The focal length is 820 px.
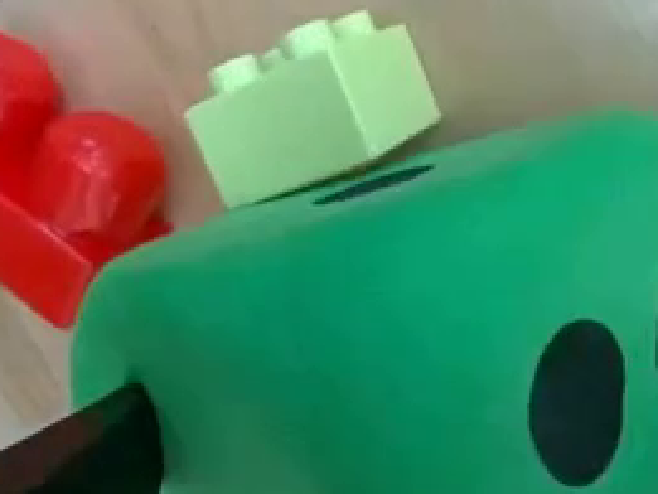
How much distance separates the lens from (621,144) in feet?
0.317

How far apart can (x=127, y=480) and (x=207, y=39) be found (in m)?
0.089

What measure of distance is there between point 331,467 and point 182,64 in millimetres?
103

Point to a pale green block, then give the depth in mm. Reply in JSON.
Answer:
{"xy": [318, 91], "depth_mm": 122}

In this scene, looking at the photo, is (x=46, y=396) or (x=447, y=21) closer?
(x=447, y=21)

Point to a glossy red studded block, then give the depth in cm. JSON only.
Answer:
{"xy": [16, 170], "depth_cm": 17.1}

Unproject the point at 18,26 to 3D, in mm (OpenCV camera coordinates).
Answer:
(-61, -44, 172)

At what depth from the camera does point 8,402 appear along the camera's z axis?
22.2 centimetres

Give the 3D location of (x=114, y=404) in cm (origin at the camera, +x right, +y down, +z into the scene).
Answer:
(-2.5, 1.8, 9.7)

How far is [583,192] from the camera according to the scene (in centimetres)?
8.9

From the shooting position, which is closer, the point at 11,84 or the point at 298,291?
the point at 298,291

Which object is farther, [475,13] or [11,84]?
[11,84]

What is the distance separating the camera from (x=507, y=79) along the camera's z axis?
133 millimetres

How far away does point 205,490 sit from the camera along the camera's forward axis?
0.304 feet

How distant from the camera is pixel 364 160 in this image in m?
0.123

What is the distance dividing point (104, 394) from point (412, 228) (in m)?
0.049

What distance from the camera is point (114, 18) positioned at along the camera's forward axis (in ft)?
0.530

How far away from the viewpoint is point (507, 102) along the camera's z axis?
0.442 feet
